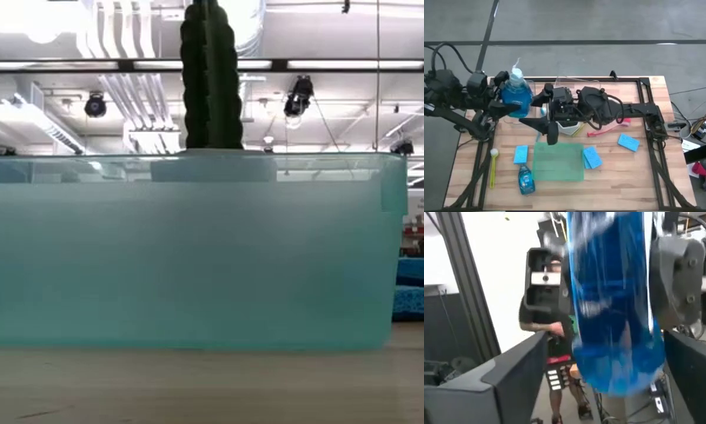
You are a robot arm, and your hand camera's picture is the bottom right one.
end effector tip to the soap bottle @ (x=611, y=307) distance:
3 cm.
